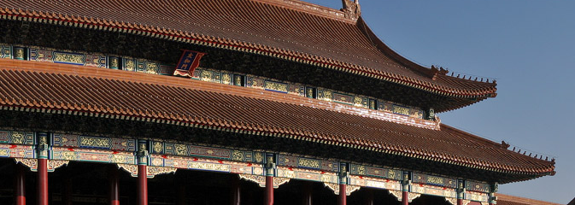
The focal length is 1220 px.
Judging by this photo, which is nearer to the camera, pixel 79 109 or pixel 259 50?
pixel 79 109

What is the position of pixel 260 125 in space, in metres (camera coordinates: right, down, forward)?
(-0.87, 0.74, 39.06)

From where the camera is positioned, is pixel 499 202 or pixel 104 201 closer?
pixel 104 201

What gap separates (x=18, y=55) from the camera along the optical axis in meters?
38.1

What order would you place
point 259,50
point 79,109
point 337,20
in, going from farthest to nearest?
point 337,20 > point 259,50 > point 79,109

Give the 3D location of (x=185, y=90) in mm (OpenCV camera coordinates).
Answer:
(-3412, -425, 41197)

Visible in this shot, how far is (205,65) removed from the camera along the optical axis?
4275 cm

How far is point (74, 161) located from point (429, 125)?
1880 cm

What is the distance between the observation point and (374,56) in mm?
50532

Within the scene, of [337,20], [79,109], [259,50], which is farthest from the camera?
[337,20]

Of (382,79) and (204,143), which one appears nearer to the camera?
(204,143)

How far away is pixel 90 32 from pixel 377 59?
49.7 ft

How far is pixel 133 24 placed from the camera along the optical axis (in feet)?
129

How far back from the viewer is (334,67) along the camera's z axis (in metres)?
44.9

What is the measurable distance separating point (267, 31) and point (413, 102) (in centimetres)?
720

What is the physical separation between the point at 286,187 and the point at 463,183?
6.90m

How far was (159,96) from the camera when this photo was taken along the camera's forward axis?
39.1 m

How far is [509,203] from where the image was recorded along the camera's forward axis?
6228 centimetres

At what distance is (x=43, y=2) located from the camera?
39761 mm

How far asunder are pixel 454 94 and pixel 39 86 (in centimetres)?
1945

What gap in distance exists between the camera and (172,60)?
41.7 metres

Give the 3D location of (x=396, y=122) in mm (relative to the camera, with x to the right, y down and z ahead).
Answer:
(4230, 802, 49207)

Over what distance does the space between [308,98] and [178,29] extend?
699 cm
